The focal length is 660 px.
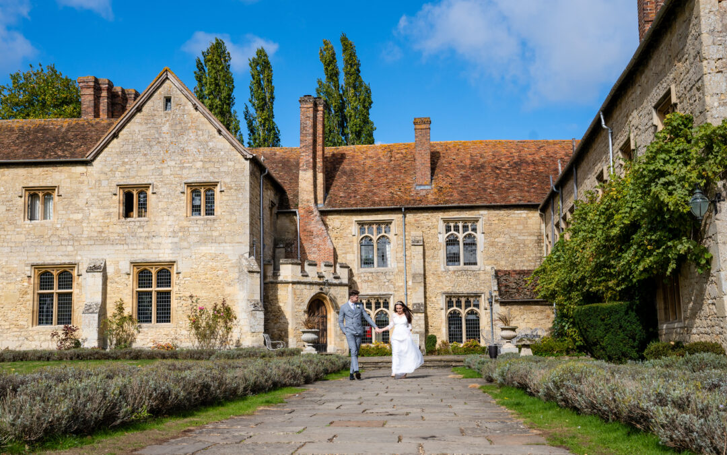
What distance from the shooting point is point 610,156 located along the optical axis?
17078 millimetres

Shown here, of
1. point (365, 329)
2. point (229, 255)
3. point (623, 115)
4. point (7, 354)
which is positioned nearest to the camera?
point (623, 115)

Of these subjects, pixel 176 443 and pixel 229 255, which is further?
pixel 229 255

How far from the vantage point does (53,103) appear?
124ft

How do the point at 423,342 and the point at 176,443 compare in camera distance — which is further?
the point at 423,342

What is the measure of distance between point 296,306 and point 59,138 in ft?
38.3

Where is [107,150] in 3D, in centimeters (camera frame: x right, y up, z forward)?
(-948, 284, 2439)

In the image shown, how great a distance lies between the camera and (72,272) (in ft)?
79.1

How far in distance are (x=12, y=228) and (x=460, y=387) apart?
19.3 meters

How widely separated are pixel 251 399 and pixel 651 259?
7348mm

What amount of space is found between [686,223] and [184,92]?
60.6 ft

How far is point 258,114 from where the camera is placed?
130ft

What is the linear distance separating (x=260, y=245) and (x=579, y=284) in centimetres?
1178

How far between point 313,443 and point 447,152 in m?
26.0

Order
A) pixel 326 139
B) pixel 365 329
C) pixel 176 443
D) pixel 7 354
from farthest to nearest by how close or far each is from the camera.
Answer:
pixel 326 139, pixel 365 329, pixel 7 354, pixel 176 443

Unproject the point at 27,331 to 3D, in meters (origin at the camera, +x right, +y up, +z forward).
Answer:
(-12.10, -3.73, 23.72)

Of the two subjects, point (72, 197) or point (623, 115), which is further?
point (72, 197)

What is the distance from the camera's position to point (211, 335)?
2281 cm

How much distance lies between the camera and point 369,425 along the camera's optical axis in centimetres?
717

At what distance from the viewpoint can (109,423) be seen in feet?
22.1

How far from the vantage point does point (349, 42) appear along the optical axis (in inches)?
1550

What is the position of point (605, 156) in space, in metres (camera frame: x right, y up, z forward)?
(6.66, 1.94, 18.12)

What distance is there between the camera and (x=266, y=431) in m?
6.80
